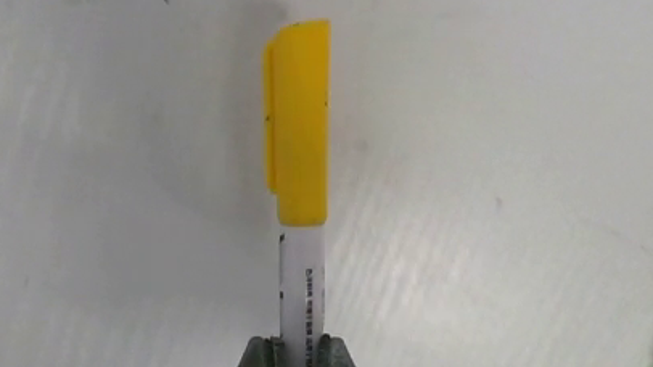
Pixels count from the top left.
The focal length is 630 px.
**How wide is the yellow cap at (296, 58) where the fingers would close on it? Reply in plain English.**
The yellow cap at (296, 58) measures 0.5 in across.

**Camera-to-yellow cap at (296, 58) range? Reply in plain English.**
The yellow cap at (296, 58) sits 5.0 in from the camera.

**What is the maximum extent of the yellow cap at (296, 58)? Reply in plain English.**
The physical length of the yellow cap at (296, 58) comes to roughly 1.6 in.

